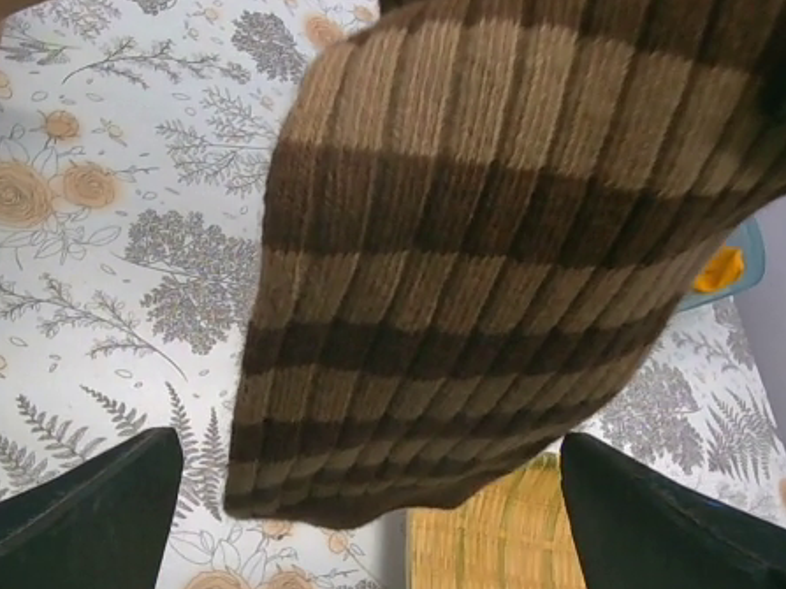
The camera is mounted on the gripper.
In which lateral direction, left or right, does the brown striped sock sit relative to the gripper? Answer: right
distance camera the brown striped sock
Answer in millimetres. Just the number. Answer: 73
